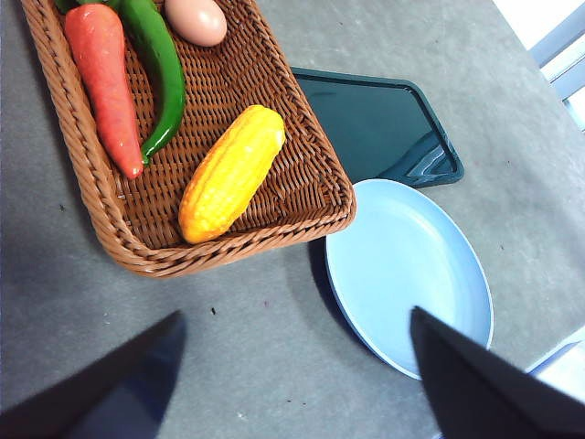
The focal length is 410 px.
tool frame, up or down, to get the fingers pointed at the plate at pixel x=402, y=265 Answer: Down.
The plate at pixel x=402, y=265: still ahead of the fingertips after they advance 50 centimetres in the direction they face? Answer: No.
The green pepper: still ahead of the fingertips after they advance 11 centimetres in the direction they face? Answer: Yes.
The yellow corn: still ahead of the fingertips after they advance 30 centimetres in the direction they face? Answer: No.
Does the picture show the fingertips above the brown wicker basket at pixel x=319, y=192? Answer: No.
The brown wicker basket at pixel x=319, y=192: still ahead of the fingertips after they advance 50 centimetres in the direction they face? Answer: No.
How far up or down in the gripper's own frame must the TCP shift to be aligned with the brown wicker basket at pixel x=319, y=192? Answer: 3.0 centimetres down.
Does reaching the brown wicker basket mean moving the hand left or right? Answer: Right.
